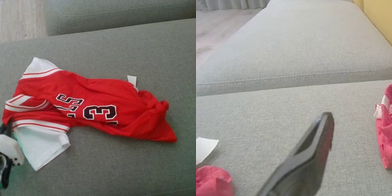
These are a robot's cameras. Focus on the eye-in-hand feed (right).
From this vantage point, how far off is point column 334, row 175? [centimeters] Roughly 26.5 centimeters.
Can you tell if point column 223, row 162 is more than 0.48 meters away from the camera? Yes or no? No
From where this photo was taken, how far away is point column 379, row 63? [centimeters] Its depth is about 63.3 centimeters.
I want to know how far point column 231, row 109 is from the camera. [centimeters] Estimated at 43.0 centimeters.
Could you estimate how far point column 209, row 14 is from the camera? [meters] The depth is 3.550 meters.
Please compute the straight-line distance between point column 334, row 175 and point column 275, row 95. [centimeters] About 22.6 centimeters, straight-line.
